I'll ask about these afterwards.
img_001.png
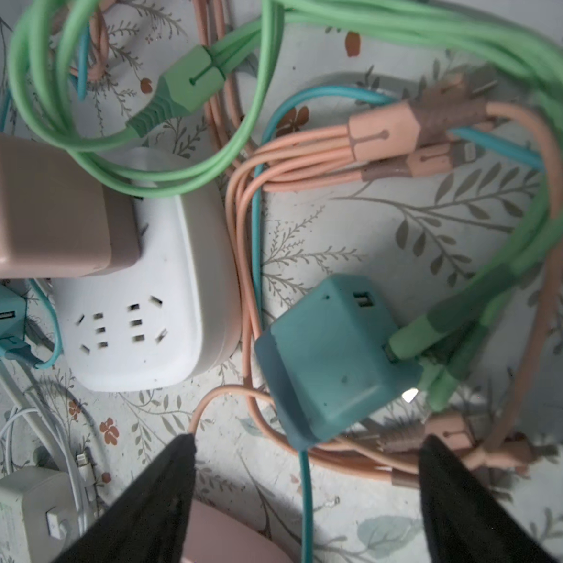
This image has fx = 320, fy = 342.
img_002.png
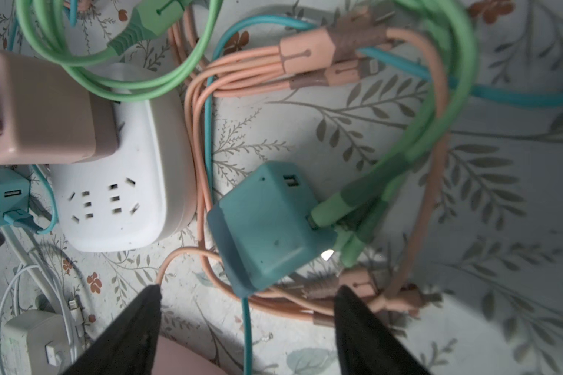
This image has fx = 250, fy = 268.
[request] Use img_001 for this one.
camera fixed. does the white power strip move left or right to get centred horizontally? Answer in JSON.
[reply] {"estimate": "right"}
